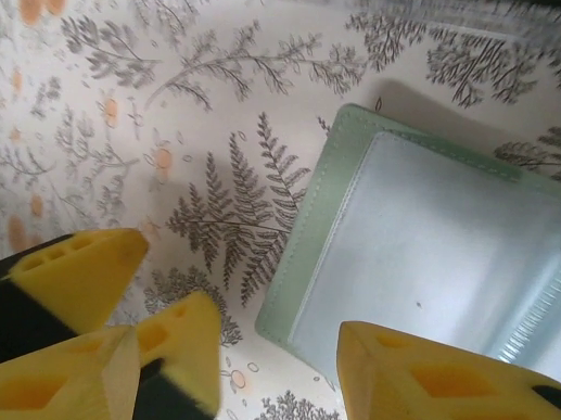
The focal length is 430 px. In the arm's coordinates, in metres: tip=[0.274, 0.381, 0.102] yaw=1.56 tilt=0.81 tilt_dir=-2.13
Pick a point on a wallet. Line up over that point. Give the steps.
Wallet: pixel (426, 238)
Going straight down, the gripper lands at: (381, 270)
Gap right in the picture ≈ 0.016 m
Gap up in the picture ≈ 0.012 m
Picture right, in the arm's axes = (cos(yaw), sin(yaw)) = (cos(1.56), sin(1.56)) = (0.011, 1.000)
Picture up, in the arm's axes = (-sin(yaw), cos(yaw)) = (-1.000, 0.011)
Move = gap right * picture right + gap up * picture up = 0.016 * (0.011, 1.000) + 0.012 * (-1.000, 0.011) = (-0.012, 0.016) m
Goal = tip + move = (0.274, 0.381) + (-0.012, 0.016) = (0.262, 0.397) m
Length of the move = sqrt((-0.012)^2 + 0.016^2) = 0.02000 m
Lined up before the move (within 0.02 m)? 0.02000 >= 0.02, so no
